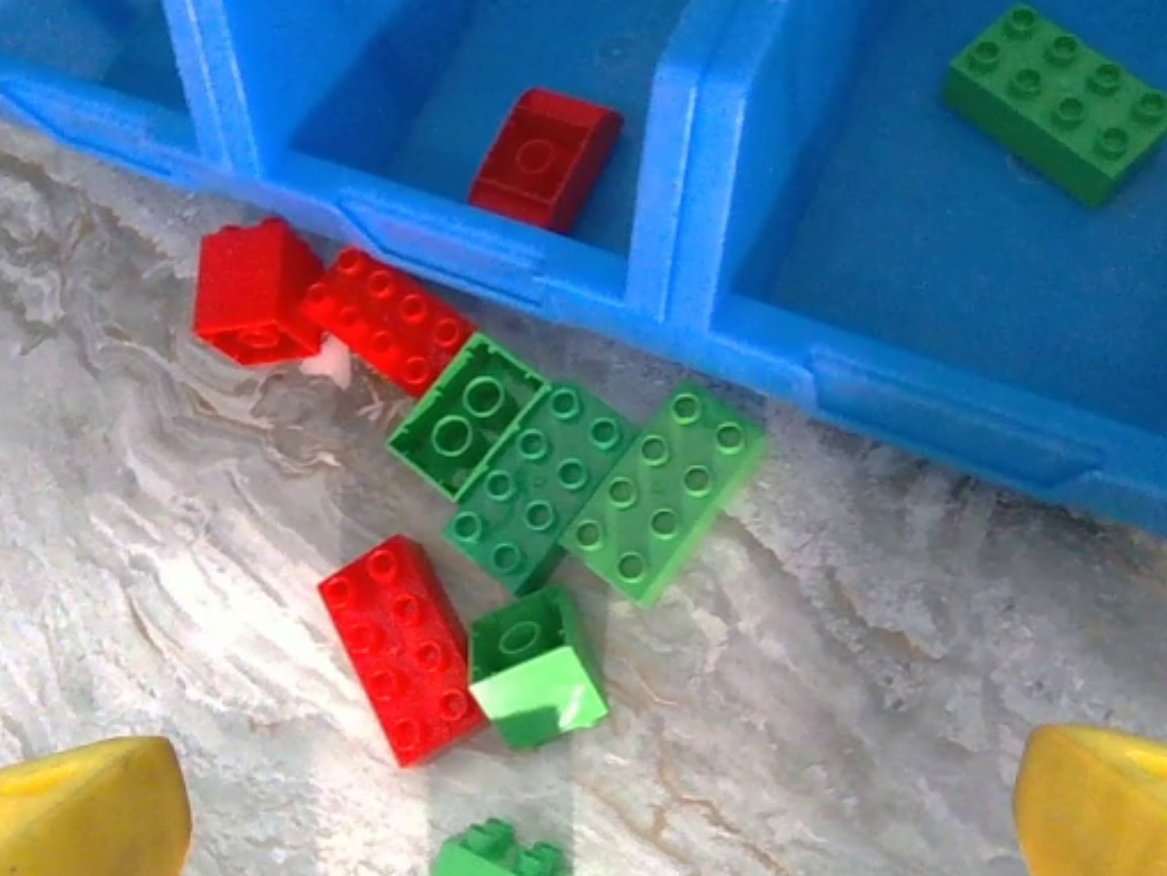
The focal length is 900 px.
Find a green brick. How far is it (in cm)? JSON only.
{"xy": [1062, 104], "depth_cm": 27.3}
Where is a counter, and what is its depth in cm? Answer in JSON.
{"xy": [134, 464], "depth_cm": 33.0}
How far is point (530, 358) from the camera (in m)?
0.311
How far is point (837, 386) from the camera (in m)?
0.238
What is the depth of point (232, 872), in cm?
28.1
